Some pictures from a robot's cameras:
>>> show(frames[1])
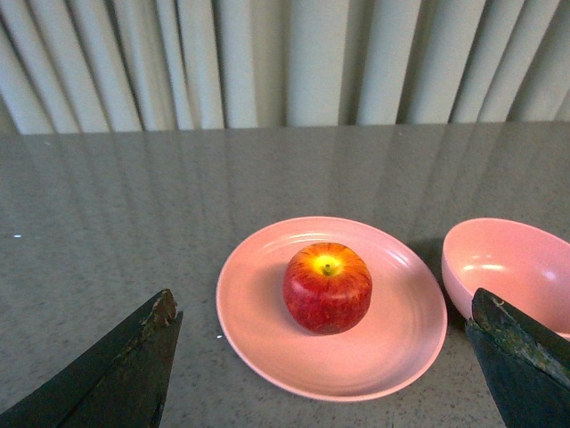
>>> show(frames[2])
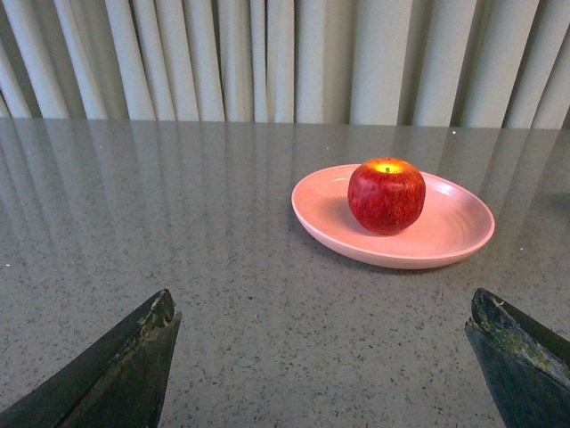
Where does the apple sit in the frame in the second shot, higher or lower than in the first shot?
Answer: higher
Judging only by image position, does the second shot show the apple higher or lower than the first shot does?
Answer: higher
